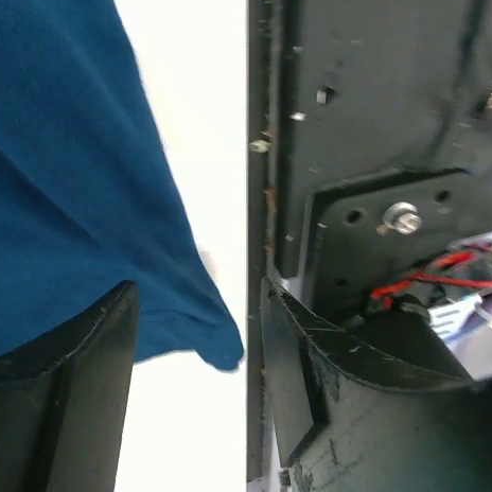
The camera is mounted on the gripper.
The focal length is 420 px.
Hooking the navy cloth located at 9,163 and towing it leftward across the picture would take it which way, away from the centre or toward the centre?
Away from the centre
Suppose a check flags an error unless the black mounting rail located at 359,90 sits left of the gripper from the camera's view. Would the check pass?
No
